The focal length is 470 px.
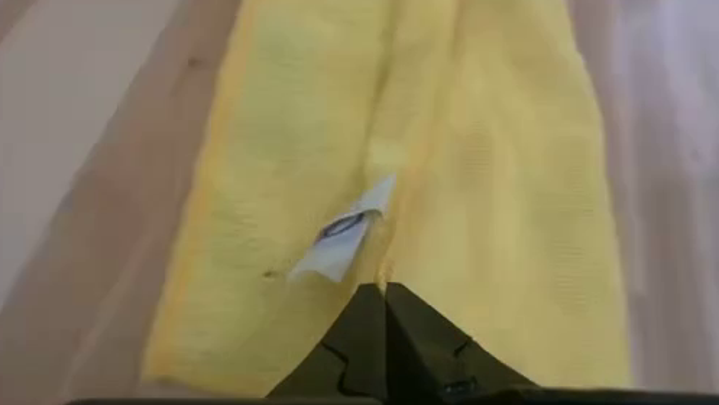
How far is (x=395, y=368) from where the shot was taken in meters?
0.084

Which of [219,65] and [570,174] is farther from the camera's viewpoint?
[570,174]

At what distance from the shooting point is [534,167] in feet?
0.614

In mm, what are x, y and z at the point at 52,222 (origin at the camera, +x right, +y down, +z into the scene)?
(-81, 5, 118)

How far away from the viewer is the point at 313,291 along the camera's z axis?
136 mm

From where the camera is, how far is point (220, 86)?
6.10 inches

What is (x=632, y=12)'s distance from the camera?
1.027 ft

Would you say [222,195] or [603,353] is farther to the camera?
[603,353]

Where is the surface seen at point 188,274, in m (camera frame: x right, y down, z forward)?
(-0.047, 0.020, 0.126)

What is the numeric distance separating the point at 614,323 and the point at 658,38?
22.2 centimetres

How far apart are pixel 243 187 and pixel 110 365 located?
0.199 ft

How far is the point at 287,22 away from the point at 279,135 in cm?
4.9

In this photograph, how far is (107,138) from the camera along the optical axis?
0.437ft

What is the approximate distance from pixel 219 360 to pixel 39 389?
4.2 cm

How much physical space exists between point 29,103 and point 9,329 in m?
0.063

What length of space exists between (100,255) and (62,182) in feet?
0.076

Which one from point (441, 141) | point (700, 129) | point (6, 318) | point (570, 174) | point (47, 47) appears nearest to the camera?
point (6, 318)

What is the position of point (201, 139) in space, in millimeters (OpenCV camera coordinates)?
(-49, -20, 145)

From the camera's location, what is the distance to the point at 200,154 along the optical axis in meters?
0.142

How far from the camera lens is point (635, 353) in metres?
0.191

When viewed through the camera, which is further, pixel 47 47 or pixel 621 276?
pixel 621 276

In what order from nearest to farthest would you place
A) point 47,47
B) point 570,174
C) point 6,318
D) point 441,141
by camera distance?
point 6,318, point 47,47, point 441,141, point 570,174

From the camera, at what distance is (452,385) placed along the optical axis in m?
0.062
